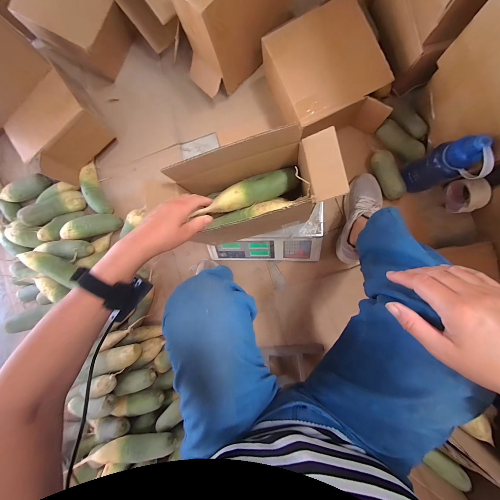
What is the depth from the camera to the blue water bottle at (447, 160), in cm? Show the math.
Edge pixels: (400, 173), (493, 153)
Physical size across the view ≈ 22.6 cm
Size in pixels = √((493 - 400)² + (173 - 153)²) = 95 px
Focal length ≈ 220 px
Depth = focal length · physical size / size in pixels = 220 · 22.6 / 95 = 52.3 cm
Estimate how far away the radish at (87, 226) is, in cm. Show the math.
Edge pixels: (59, 235), (121, 218)
Physical size across the view ≈ 20.5 cm
Size in pixels = √((121 - 59)² + (235 - 218)²) = 64 px
Depth = focal length · physical size / size in pixels = 220 · 20.5 / 64 = 70.5 cm
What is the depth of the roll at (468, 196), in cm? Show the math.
Edge pixels: (444, 196), (491, 196)
Physical size across the view ≈ 12.9 cm
Size in pixels = 491 - 444 = 47 px
Depth = focal length · physical size / size in pixels = 220 · 12.9 / 47 = 60.4 cm
